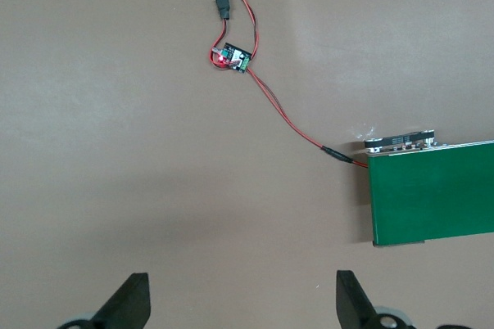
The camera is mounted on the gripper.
(1) left or right of the gripper, the small circuit board near [233, 56]? Return JSON.
Solution: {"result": "left"}
(2) Is the small circuit board near [233, 56] still farther away than 900 millimeters along the line the tool tip is pointing? Return JSON.
Solution: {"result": false}
(3) How far above or below the gripper's pointing line is the small circuit board near [233, 56] in the wrist camera image? [mm] Return JSON. Count up as positive.
Solution: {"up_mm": 201}
